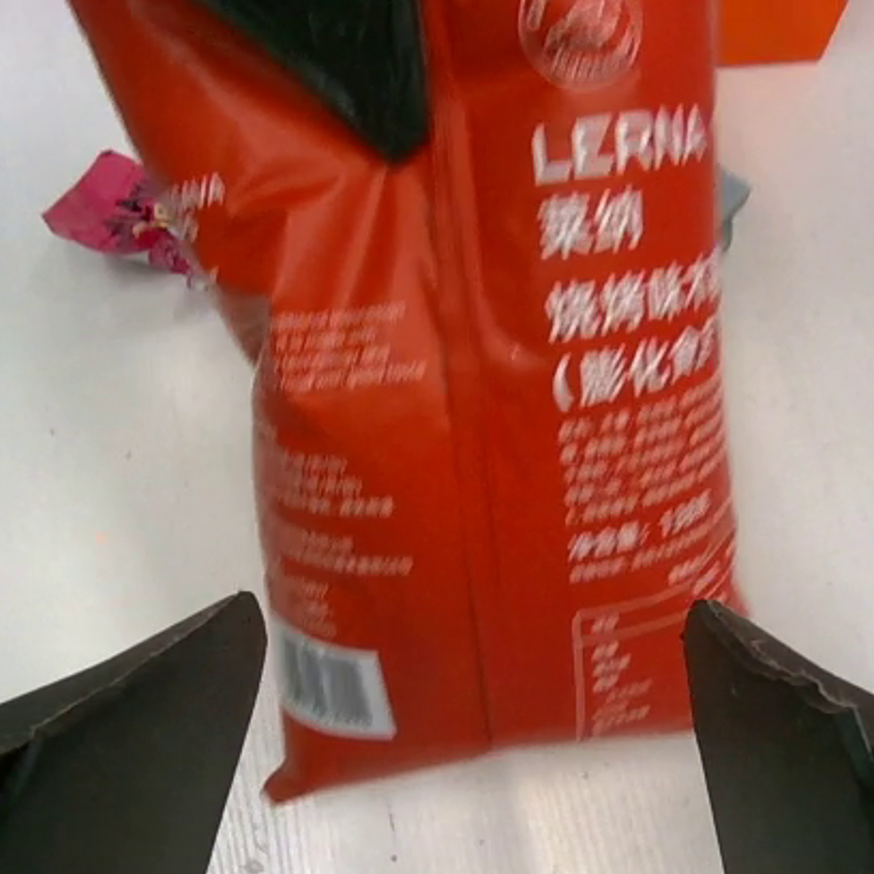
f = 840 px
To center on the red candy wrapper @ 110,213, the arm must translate left.
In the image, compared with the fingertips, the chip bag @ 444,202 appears higher.
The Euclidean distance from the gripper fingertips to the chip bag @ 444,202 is 4.0 inches.
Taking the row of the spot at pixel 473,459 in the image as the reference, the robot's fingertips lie below it.
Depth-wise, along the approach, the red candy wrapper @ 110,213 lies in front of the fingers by 11.5 inches.
